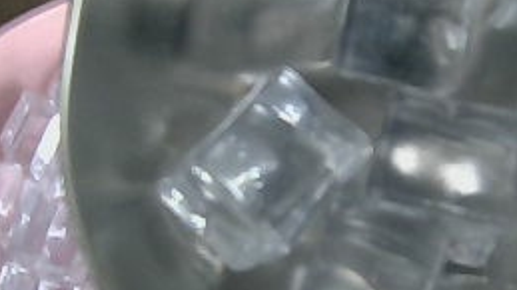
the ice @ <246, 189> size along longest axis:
3 centimetres
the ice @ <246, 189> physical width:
2 centimetres
